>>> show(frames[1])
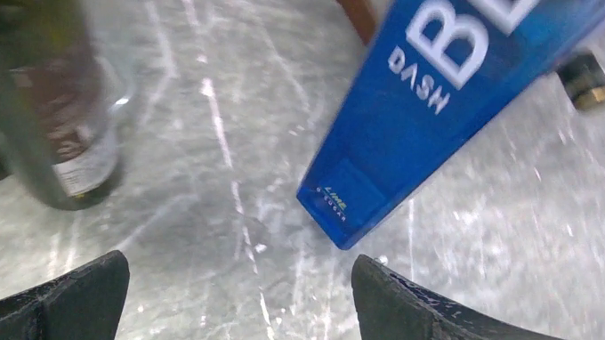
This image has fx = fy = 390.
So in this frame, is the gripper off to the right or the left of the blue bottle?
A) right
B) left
B
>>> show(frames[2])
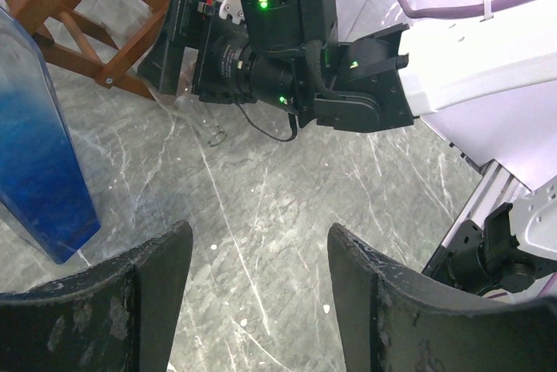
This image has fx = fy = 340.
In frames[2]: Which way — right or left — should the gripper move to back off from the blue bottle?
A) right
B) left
A
